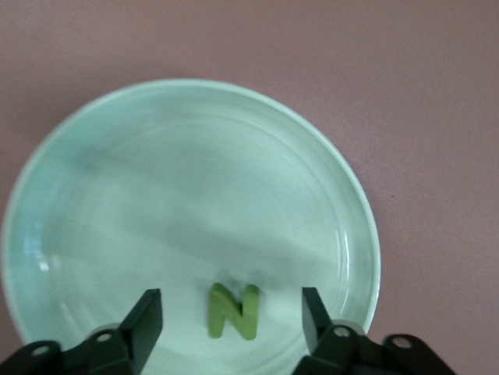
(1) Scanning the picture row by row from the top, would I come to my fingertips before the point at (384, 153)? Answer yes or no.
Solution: no
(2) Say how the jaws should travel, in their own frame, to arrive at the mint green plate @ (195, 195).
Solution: 2.1 centimeters left / 5.5 centimeters up / 1.4 centimeters forward
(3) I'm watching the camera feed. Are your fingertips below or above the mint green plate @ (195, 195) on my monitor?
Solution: below
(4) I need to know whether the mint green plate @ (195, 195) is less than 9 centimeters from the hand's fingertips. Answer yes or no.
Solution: yes
